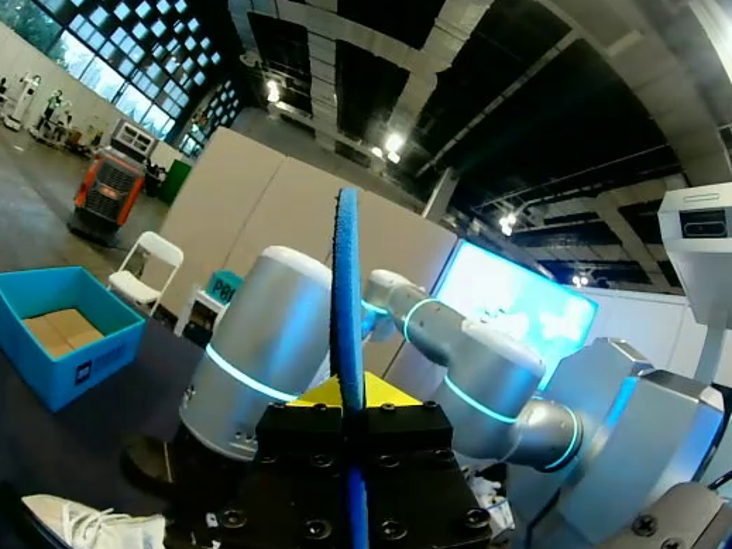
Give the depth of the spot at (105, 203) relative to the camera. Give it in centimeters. 237.0
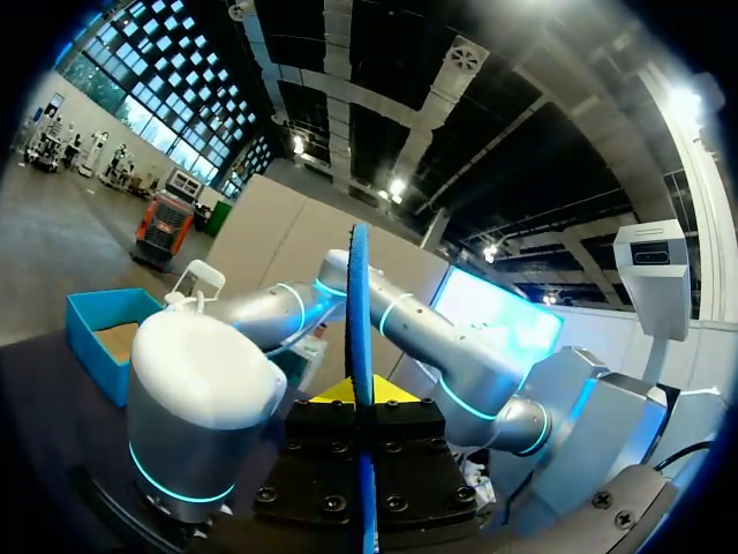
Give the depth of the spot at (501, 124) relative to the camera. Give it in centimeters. 336.4
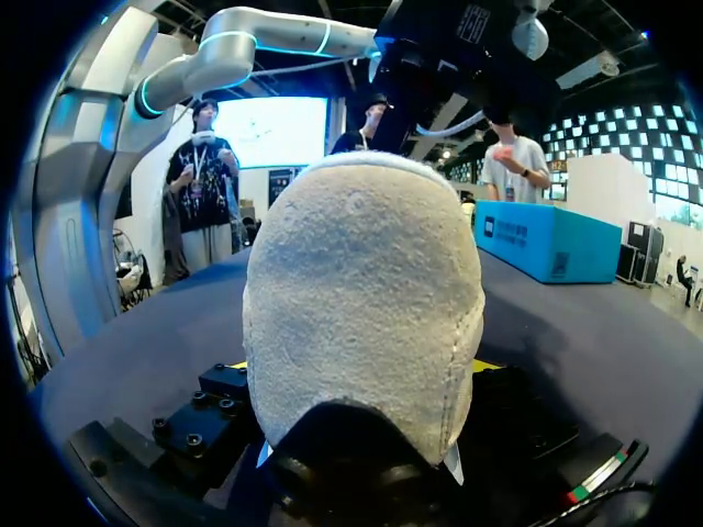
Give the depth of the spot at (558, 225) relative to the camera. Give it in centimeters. 29.8
